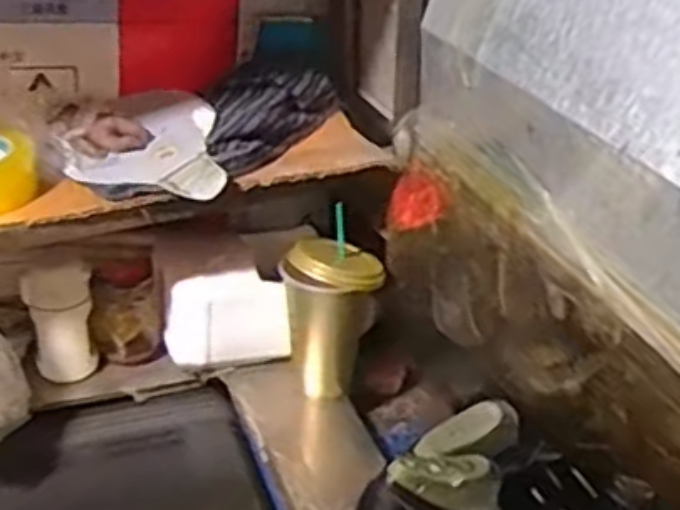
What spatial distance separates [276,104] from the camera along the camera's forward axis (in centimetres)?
111.6

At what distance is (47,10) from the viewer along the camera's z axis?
42.69 inches

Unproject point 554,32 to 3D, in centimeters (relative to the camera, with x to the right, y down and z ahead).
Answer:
(18.4, -19.1, 82.7)

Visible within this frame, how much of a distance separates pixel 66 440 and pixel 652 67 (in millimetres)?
735

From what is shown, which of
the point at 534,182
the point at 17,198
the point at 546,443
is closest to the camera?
the point at 534,182

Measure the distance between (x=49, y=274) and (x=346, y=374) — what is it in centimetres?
37.7

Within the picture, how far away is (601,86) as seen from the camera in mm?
765

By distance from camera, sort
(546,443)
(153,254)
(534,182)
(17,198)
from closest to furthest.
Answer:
(534,182), (17,198), (546,443), (153,254)

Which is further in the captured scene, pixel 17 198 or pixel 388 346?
pixel 388 346

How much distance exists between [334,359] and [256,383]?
0.10 meters

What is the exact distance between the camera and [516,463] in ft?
3.63

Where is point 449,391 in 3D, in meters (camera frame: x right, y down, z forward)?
(0.142, 0.179, 1.251)

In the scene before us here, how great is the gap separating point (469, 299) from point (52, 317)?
48.9 centimetres

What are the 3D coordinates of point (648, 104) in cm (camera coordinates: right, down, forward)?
(22.9, -11.1, 71.7)

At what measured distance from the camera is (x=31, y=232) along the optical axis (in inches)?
38.33

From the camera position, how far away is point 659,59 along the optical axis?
0.72 metres

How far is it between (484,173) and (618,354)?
0.23 m

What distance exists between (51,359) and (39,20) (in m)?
0.40

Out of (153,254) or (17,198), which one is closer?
(17,198)

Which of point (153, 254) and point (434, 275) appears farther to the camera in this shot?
point (153, 254)

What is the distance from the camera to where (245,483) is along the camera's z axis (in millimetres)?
1008

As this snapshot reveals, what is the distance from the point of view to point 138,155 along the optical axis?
104.2cm

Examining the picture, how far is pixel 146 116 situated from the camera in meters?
1.06
